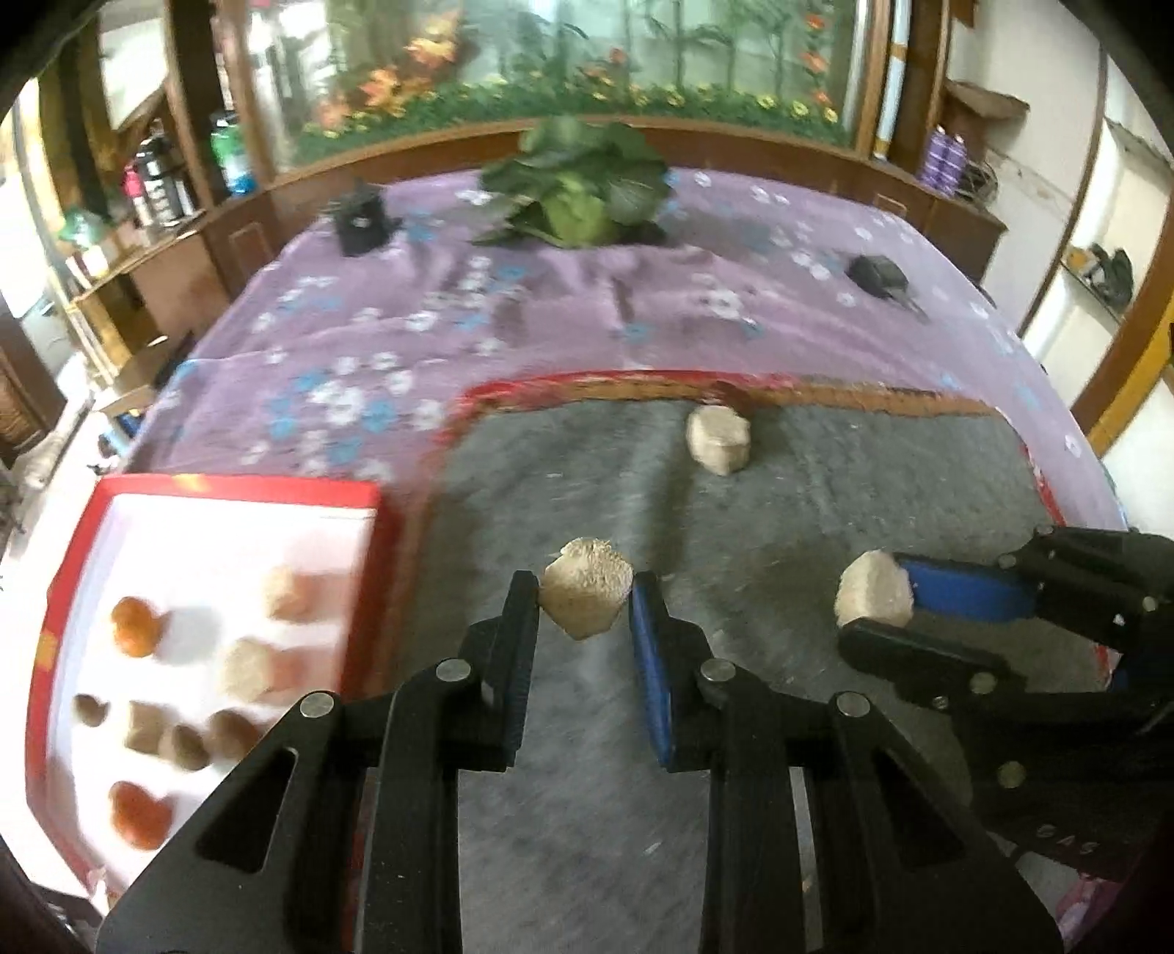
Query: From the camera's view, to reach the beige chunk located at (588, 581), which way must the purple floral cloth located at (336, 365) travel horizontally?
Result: right
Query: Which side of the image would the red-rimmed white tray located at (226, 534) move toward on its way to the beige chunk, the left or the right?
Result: right
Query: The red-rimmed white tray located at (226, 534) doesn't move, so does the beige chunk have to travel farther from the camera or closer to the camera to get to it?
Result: farther
